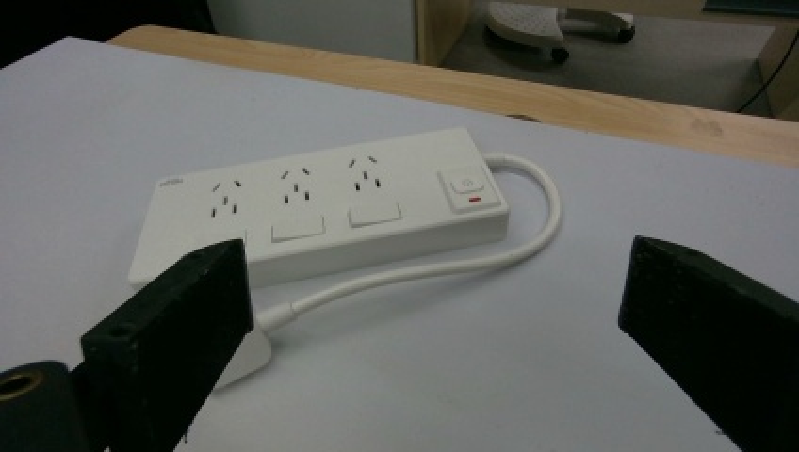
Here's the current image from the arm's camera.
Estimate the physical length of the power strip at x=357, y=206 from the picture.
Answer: I'd put the power strip at x=357, y=206 at 209 mm.
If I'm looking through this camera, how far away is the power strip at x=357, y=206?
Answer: Estimated at 239 mm.
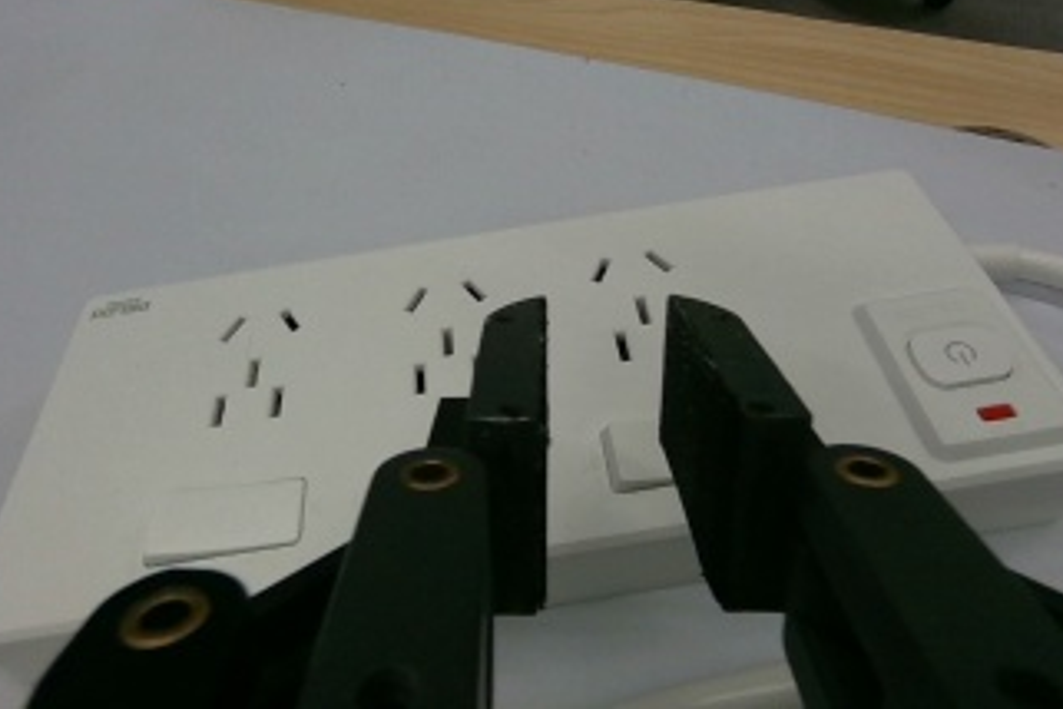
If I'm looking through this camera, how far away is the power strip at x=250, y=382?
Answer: Estimated at 159 mm.
